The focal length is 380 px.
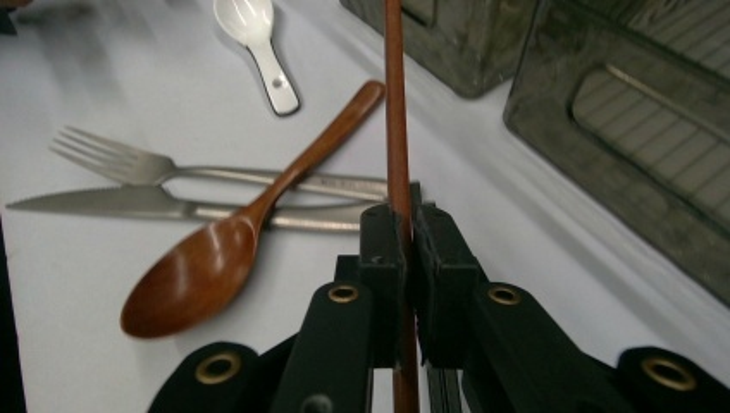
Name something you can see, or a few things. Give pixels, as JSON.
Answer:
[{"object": "chopstick", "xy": [393, 121]}]

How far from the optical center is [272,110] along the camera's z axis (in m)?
0.237

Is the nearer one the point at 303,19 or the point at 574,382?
the point at 574,382

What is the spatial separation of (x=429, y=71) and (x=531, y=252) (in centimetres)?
12.9

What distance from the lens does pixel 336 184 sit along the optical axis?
0.651 feet

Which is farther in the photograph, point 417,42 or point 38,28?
point 38,28

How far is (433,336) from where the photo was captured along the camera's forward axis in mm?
76

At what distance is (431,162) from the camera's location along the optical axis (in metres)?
0.202

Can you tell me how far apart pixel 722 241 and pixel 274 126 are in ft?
0.714

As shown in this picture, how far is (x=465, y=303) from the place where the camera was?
73mm

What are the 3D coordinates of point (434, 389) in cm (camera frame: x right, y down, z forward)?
(2.6, 6.9, 14.1)

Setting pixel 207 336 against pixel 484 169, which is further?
pixel 484 169

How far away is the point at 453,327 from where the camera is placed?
0.075 metres

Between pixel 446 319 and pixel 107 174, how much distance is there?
0.741ft

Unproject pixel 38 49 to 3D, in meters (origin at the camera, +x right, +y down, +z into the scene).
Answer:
(-0.271, -0.131, 0.309)

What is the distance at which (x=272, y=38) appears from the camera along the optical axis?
0.910 ft

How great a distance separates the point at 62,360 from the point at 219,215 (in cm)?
9.3

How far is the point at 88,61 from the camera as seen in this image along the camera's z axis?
0.961 ft
